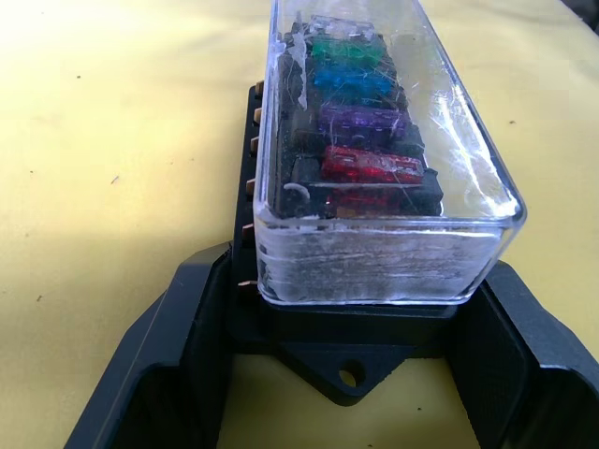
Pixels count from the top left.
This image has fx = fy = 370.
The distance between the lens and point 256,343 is 3.0 in.
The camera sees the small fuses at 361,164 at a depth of 2.8 in.
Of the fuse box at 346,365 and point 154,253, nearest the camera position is the fuse box at 346,365.
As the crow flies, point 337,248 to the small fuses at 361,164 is 0.8 in.
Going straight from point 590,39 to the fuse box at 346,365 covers 10.3 in.
